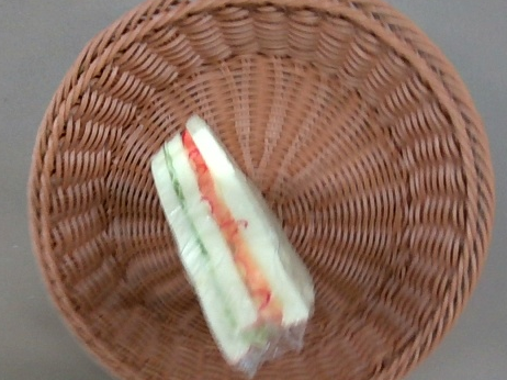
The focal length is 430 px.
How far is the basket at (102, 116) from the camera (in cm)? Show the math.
Real span ≈ 28.7 cm
Edge pixels: (30, 204), (493, 204)
Span in pixels = 493 - 30 = 463 px
Depth = focal length * real span / span in pixels = 430 * 28.7 / 463 = 26.7 cm
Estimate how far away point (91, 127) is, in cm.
27.1
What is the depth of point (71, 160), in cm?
27.2
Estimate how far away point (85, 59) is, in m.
0.24
